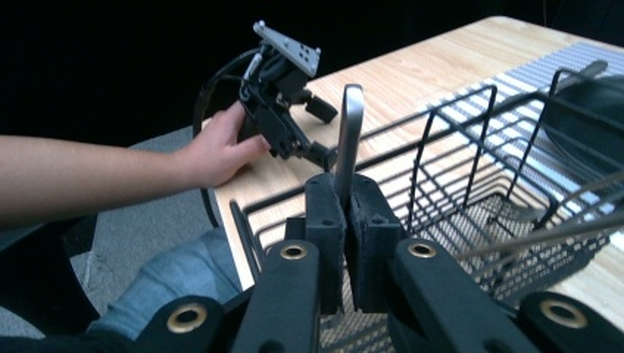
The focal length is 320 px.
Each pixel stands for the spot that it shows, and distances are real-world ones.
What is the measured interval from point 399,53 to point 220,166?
0.382 m

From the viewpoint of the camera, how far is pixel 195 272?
36.6 cm

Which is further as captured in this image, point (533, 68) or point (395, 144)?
point (533, 68)

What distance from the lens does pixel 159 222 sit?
1.292 metres

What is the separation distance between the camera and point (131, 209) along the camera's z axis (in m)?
1.369

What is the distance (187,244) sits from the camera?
41.2 cm

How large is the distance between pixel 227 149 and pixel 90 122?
1104 millimetres

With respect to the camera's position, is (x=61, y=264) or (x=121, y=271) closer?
(x=61, y=264)

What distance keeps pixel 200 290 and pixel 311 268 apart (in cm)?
32.7

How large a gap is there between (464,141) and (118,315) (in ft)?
1.399

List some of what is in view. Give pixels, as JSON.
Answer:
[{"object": "thin silver metal handle", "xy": [349, 133]}]

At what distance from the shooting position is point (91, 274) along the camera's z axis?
1.146m

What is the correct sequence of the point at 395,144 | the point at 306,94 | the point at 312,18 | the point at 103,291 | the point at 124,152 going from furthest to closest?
1. the point at 312,18
2. the point at 103,291
3. the point at 306,94
4. the point at 395,144
5. the point at 124,152

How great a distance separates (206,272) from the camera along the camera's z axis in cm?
36.3

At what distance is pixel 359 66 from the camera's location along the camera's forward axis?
54.0 centimetres

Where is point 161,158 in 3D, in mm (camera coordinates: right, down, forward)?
(-166, -20, 353)

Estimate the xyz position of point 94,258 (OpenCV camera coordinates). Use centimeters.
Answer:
(-81.9, 31.1, 120.2)

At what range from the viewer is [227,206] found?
35.0cm
